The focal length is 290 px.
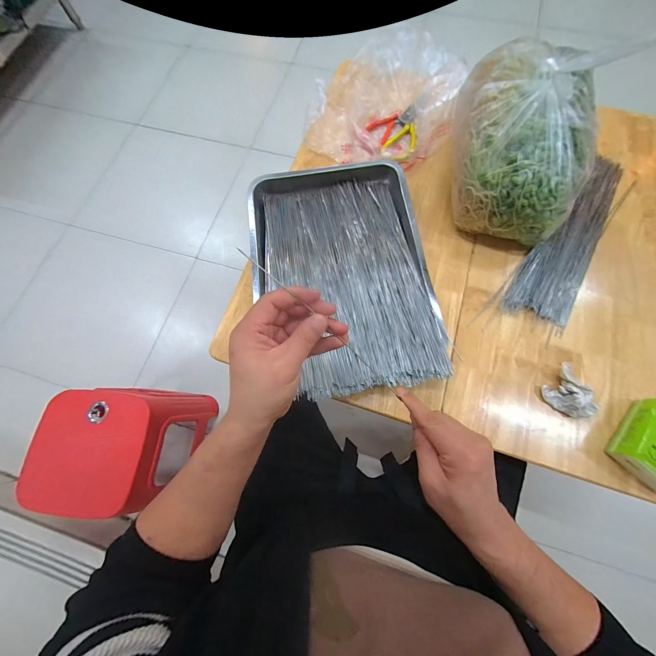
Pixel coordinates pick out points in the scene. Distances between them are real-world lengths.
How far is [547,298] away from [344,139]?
1.635 ft

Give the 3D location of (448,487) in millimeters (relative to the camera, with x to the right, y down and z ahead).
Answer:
(110, 147, 266)

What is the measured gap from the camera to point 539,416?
1.400 ft

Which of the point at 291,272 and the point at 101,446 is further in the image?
the point at 101,446

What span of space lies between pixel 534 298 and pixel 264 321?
0.454 metres

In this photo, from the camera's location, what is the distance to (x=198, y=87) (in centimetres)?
142.3

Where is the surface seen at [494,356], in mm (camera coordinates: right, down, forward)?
(266, 46, 460)

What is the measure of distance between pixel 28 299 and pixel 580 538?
83.10 inches

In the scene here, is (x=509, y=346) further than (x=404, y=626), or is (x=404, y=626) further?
(x=509, y=346)

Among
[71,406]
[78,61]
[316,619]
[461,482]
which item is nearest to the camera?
[316,619]

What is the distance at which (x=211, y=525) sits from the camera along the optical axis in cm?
29.1

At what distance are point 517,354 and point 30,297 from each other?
1578mm

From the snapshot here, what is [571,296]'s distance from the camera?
482 mm

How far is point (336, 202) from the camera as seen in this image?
53.7cm

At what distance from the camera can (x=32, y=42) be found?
52.45 inches

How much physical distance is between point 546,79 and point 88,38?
2.117 meters

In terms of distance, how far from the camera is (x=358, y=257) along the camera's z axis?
19.03 inches

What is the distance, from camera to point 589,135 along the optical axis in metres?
0.428

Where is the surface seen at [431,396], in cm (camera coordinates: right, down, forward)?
(16.0, 10.6, 44.5)

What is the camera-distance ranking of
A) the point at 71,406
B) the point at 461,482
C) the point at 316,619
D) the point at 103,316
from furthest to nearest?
the point at 103,316, the point at 71,406, the point at 461,482, the point at 316,619

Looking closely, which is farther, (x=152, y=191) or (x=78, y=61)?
(x=78, y=61)

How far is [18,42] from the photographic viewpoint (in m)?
1.270

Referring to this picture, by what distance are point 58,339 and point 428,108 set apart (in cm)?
139.4
